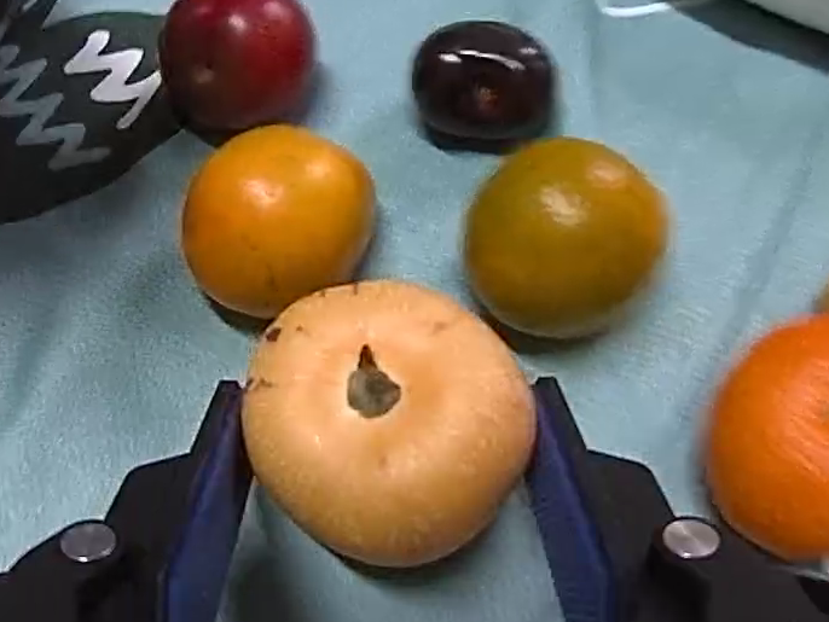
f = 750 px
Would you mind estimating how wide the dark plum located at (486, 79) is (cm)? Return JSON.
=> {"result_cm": 3.3}
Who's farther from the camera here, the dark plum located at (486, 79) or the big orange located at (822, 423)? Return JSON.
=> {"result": "dark plum"}
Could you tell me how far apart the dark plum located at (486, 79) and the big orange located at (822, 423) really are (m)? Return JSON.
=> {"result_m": 0.104}
